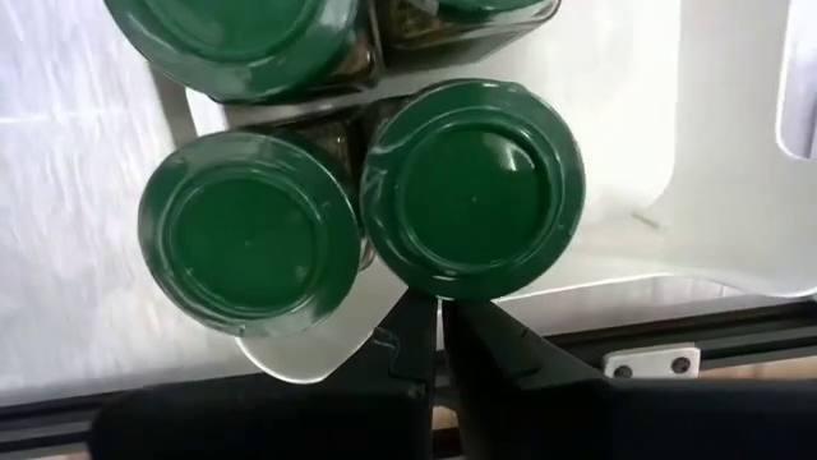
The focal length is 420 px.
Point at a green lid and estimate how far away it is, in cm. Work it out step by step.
Pixel: (441, 284)
Endpoints: (361, 190), (584, 190)
Size in the image = 584 - 361 = 223 px
True size ≈ 4.3 cm
Depth = focal length · true size / size in the image = 420 · 4.3 / 223 = 8.1 cm
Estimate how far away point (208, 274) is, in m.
0.079
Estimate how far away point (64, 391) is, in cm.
22.3
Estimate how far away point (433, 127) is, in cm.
7.6
